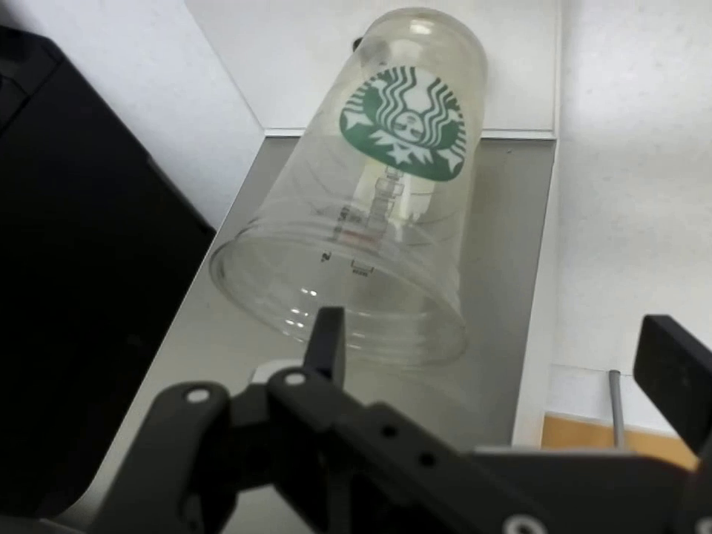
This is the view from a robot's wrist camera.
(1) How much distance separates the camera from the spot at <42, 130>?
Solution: 0.364 meters
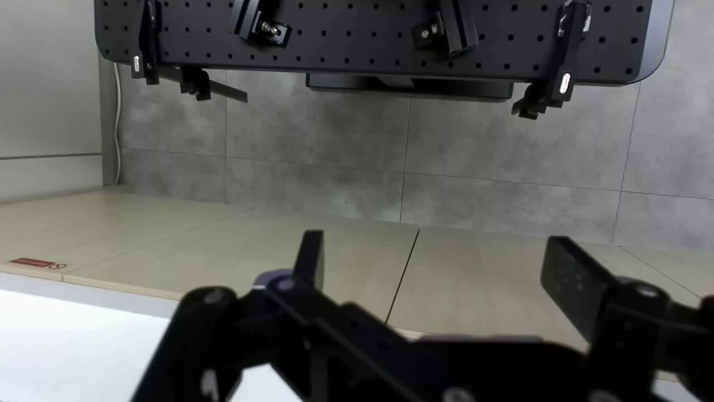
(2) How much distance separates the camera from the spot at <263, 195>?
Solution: 1.463 meters
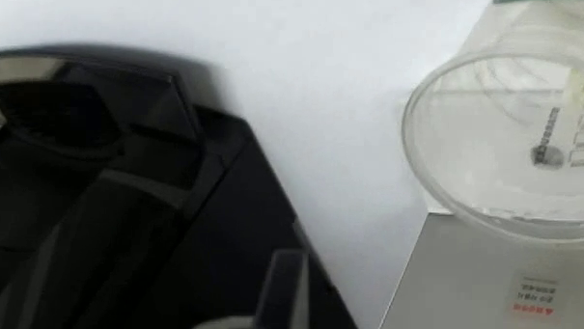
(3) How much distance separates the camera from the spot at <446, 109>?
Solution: 0.414 meters
